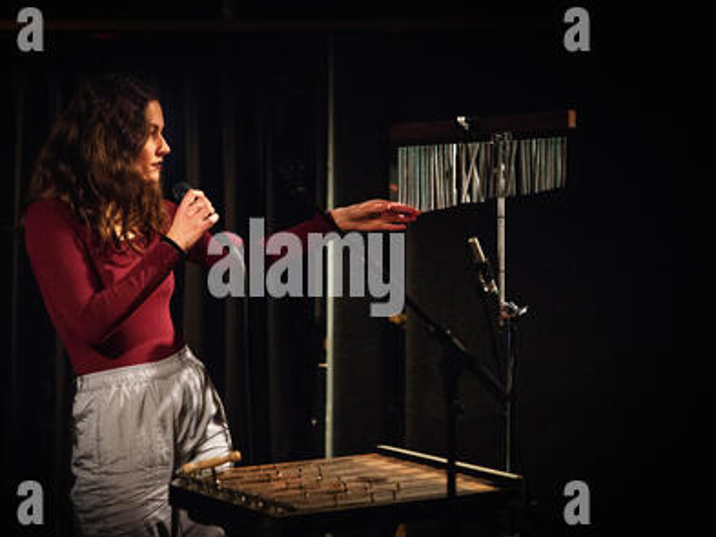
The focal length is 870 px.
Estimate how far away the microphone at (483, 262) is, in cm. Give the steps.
Edges: (474, 236), (492, 294)
Physical size across the view ≈ 19.0 cm
Apparent size = √((492 - 474)² + (294 - 236)²) = 61 px
Distance from the camera = focal length · physical size / apparent size = 870 · 19.0 / 61 = 271.0 cm
